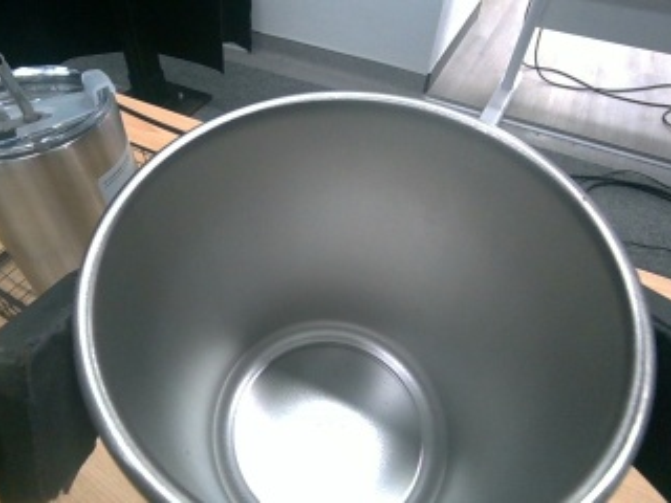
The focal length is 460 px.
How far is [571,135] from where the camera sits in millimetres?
1662

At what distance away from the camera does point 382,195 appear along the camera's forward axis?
3.82 inches

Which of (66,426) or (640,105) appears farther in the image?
(640,105)

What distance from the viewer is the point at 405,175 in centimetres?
9.4

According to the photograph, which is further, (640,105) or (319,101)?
(640,105)

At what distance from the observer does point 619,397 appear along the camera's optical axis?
0.218 ft

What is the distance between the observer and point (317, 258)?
0.104m

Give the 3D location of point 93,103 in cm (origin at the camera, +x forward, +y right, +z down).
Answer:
(22.2, -12.3, -7.5)

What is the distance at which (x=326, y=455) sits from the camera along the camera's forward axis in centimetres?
10.0

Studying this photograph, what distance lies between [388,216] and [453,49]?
84.20 inches

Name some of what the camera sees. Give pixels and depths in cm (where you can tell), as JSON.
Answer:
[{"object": "clear lid", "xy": [36, 126]}, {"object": "open steel cup", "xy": [370, 304], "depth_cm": 11.2}]

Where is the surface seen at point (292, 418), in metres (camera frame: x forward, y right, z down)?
(0.105, -0.010, 0.038)

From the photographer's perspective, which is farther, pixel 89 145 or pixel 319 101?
pixel 89 145

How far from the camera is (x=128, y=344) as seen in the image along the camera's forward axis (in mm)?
72

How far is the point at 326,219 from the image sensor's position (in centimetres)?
10.0

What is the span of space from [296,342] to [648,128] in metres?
2.013

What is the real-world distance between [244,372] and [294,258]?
3.1cm
